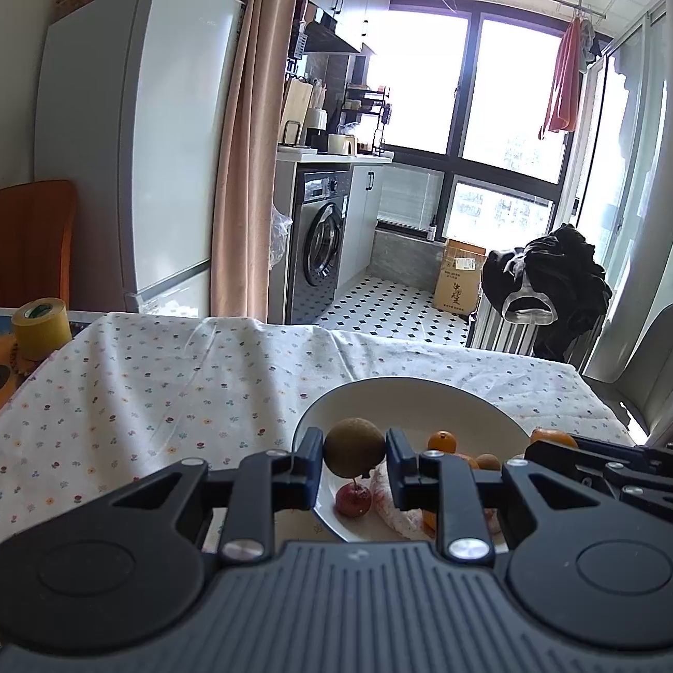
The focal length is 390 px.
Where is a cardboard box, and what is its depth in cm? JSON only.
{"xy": [456, 288], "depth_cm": 243.7}
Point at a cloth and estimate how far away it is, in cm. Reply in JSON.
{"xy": [560, 267], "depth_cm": 106.8}
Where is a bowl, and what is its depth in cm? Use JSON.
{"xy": [422, 407], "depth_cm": 35.8}
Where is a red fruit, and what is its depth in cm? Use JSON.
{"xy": [353, 501], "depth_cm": 25.2}
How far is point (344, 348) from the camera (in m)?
0.476
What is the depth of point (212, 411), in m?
0.342
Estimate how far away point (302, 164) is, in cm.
148.6
